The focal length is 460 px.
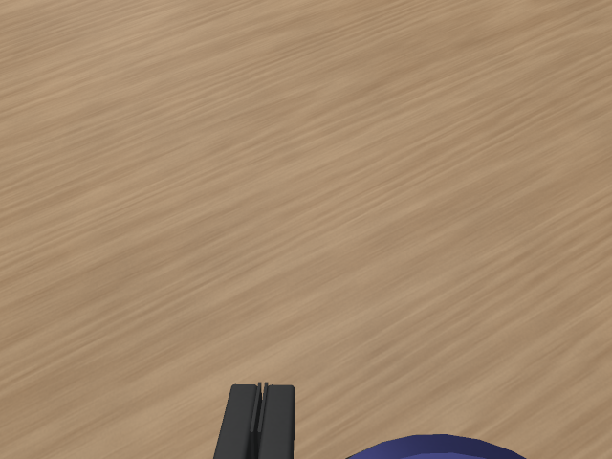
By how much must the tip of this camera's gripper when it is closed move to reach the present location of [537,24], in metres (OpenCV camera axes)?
(0.119, -0.138, 0.110)

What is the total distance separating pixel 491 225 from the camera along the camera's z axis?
166 millimetres

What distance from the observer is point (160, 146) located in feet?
0.608

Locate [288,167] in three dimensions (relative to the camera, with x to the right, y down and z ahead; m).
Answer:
(-0.007, -0.024, 0.179)

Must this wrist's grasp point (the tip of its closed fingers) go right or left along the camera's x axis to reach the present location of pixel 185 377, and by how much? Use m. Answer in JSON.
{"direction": "left", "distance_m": 0.028}

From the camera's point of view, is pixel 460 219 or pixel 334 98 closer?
pixel 460 219

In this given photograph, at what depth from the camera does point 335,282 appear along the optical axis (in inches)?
6.16

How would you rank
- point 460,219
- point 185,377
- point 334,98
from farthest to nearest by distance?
point 334,98, point 460,219, point 185,377

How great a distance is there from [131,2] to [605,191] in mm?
230

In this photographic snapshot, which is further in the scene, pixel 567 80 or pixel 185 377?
pixel 567 80

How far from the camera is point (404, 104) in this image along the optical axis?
0.634 ft

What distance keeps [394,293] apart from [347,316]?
0.018m

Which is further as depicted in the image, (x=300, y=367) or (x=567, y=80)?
(x=567, y=80)

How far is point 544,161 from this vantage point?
17.9cm

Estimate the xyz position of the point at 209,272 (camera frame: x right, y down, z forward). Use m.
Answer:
(-0.033, 0.015, 0.159)

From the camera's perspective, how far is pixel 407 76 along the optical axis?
201 mm

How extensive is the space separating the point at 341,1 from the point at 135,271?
163 millimetres

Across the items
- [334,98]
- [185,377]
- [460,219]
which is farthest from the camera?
[334,98]

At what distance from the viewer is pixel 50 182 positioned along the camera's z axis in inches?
7.01

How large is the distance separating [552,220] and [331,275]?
0.274 ft

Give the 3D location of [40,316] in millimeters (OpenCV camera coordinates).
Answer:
(-89, 29, 153)

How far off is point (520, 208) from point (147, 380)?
142 mm

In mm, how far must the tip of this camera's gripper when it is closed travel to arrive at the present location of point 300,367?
39

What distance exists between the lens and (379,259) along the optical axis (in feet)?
0.526

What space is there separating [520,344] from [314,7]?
17.7cm

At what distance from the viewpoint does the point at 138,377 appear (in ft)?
0.469
